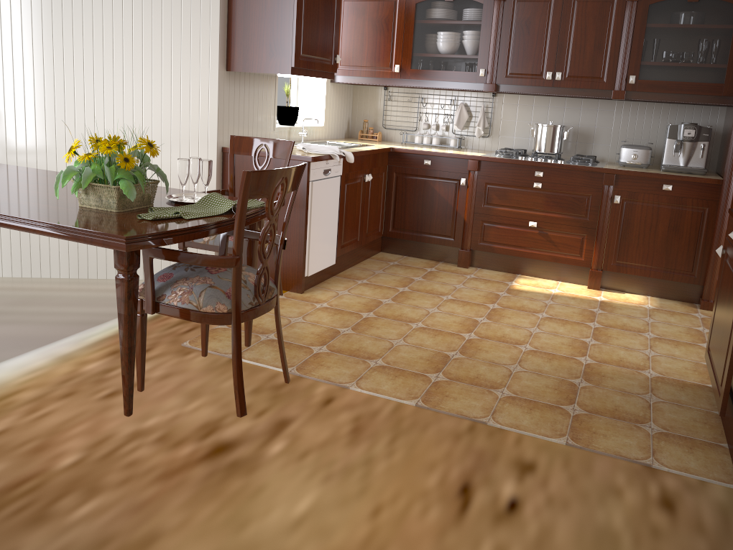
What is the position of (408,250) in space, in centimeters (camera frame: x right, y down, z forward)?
(32, -19, 480)

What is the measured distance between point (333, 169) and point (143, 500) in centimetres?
240

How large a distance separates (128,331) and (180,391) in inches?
30.0

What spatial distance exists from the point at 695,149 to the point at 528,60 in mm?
1220

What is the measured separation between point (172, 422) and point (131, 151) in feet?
3.13

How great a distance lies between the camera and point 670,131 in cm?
409

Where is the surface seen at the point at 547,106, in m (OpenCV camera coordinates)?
(1.36, -1.26, 4.69)

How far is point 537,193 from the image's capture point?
4.31 metres

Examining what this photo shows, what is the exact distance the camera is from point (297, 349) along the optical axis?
2.96 m

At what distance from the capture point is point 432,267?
4.56 m

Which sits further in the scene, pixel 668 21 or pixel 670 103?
pixel 670 103

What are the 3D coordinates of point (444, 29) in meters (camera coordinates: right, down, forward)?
(0.56, -1.75, 4.42)

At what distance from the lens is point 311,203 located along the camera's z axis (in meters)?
3.66

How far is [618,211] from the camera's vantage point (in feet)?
13.6

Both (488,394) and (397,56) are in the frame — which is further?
(397,56)

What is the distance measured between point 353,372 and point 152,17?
2277mm

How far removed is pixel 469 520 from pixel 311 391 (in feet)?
2.98

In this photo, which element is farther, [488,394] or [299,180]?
[488,394]

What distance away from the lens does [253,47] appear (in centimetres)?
354

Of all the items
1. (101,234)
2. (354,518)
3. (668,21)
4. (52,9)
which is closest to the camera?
(101,234)

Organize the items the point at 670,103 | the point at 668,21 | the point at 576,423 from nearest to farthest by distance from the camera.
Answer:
the point at 576,423, the point at 668,21, the point at 670,103

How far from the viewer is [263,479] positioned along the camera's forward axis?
200cm

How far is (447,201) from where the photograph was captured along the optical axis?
4573mm
